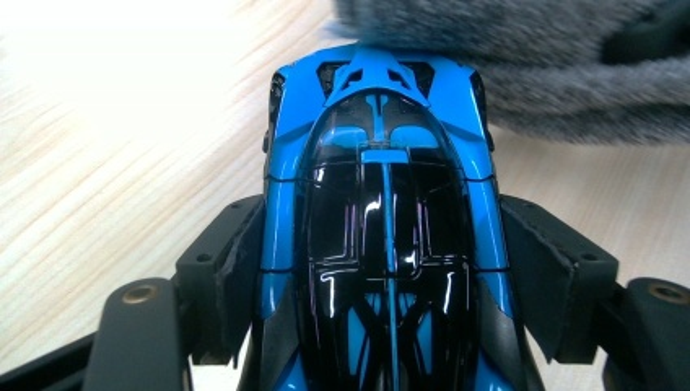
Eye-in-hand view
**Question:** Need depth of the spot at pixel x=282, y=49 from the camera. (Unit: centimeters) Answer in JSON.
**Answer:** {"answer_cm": 22.4}

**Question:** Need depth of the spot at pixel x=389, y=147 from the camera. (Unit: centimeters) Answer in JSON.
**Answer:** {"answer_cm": 8.3}

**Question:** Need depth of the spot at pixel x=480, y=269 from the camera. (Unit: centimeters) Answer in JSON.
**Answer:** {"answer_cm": 7.7}

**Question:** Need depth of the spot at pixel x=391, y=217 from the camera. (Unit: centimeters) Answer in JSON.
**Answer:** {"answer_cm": 7.5}

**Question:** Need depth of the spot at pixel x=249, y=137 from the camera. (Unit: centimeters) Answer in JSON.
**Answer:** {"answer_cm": 19.2}

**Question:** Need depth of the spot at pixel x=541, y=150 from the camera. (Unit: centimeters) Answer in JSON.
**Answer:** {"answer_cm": 19.1}

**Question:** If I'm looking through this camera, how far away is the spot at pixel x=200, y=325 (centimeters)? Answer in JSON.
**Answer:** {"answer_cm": 6.3}

